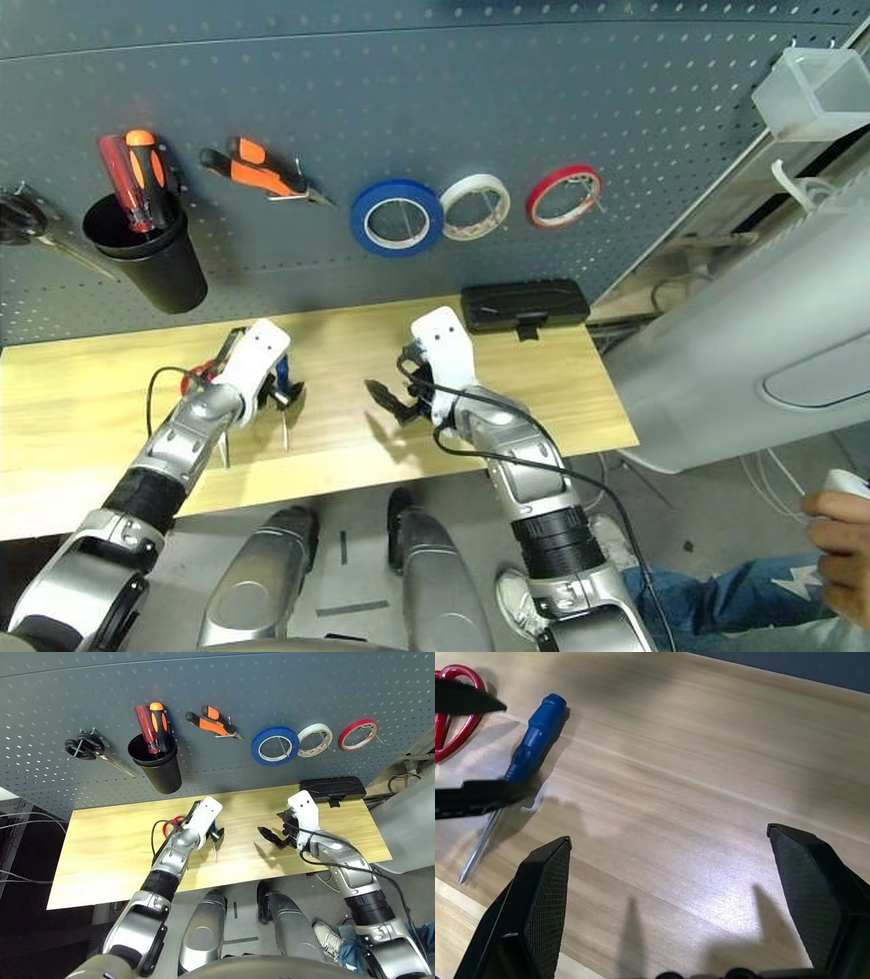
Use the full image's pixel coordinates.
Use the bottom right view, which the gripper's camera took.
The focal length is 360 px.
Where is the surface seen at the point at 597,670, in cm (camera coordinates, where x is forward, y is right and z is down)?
(31.4, -4.9, -12.8)

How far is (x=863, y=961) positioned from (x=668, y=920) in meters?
0.164

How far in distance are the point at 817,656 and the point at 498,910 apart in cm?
26.2

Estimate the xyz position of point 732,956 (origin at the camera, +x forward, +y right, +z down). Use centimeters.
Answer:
(22.1, 5.0, 8.8)

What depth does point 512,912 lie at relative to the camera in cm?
8.6

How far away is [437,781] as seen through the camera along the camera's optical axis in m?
0.308

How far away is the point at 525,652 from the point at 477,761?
11.6 cm

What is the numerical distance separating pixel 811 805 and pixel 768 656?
4.61 inches

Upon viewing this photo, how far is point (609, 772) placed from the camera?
11.03 inches

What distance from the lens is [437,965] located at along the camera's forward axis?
0.256 metres

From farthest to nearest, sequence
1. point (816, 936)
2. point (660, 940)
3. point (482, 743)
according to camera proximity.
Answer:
point (482, 743), point (660, 940), point (816, 936)

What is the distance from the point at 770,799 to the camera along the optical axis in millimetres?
249

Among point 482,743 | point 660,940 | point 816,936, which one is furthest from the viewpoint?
point 482,743

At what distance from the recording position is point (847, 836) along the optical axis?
0.758ft

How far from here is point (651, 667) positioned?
0.304 m

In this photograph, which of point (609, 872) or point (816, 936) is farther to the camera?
point (609, 872)

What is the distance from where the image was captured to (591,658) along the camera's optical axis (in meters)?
0.320

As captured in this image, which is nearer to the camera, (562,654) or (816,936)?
(816,936)

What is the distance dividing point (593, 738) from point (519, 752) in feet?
0.195

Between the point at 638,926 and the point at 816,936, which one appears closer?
the point at 816,936

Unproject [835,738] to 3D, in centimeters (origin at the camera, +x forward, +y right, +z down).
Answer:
(25.3, 13.0, -5.5)

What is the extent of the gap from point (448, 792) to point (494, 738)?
10.5 centimetres

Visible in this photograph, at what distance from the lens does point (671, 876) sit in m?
0.244
